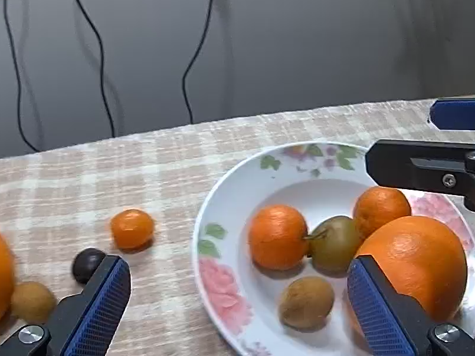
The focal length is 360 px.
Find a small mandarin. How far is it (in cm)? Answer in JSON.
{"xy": [131, 229], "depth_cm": 21.1}
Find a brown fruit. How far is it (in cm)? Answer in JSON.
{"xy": [32, 301], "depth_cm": 16.6}
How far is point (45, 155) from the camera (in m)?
0.275
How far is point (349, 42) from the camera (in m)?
0.519
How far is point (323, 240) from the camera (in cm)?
20.2
